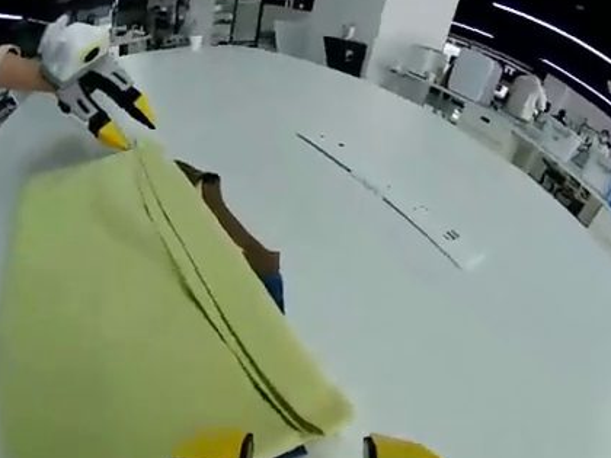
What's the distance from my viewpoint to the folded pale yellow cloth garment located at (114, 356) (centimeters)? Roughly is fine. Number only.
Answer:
13
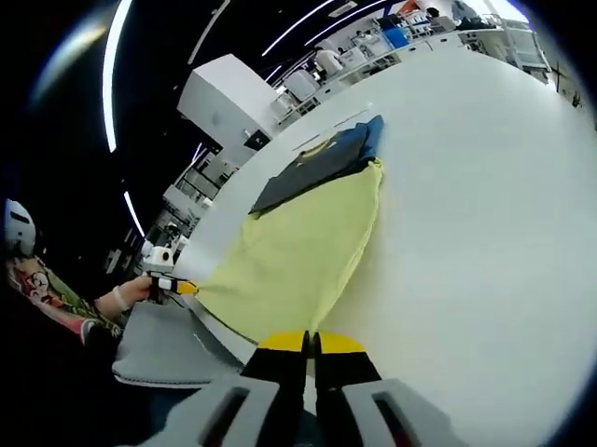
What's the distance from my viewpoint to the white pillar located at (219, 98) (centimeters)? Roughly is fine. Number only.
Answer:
215
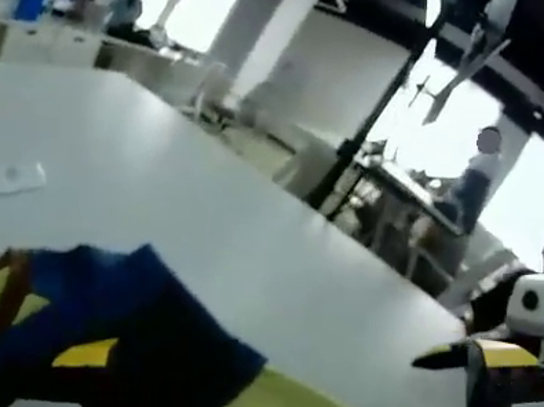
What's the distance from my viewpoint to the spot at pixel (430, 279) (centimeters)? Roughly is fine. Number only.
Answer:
148
